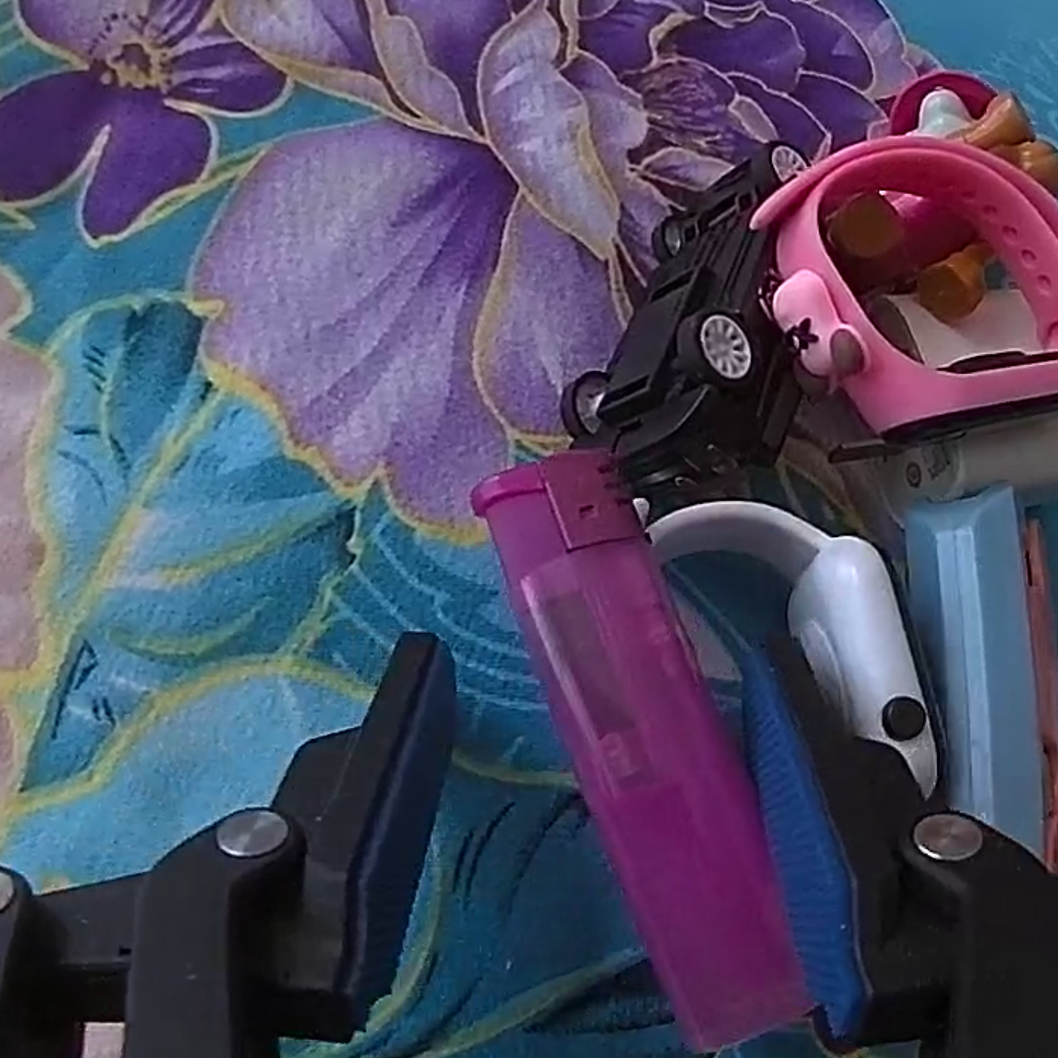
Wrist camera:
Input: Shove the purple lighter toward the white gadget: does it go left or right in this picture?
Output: Right.
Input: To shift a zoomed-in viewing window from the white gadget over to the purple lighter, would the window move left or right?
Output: Left.
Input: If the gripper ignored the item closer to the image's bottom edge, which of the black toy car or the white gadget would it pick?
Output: The black toy car.
